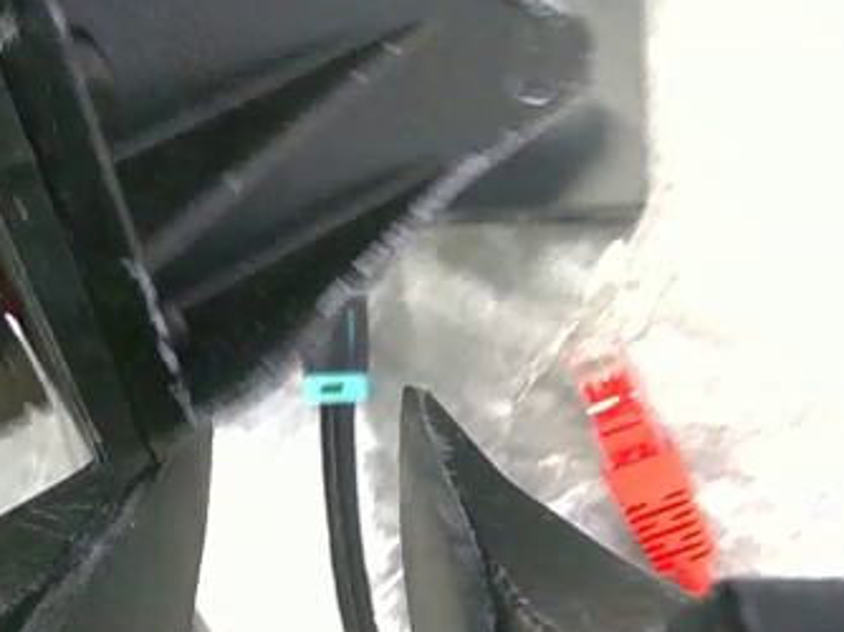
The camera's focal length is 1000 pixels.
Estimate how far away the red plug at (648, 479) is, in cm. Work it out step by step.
True size ≈ 1.4 cm
Opposite edges: (614, 497), (684, 462)
Size in the image = sqrt((684 - 614)^2 + (497 - 462)^2) = 78 px
Distance = focal length * true size / size in the image = 1000 * 1.4 / 78 = 17.9 cm
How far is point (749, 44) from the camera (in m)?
0.19
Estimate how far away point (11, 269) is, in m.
0.08
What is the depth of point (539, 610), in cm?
7.0
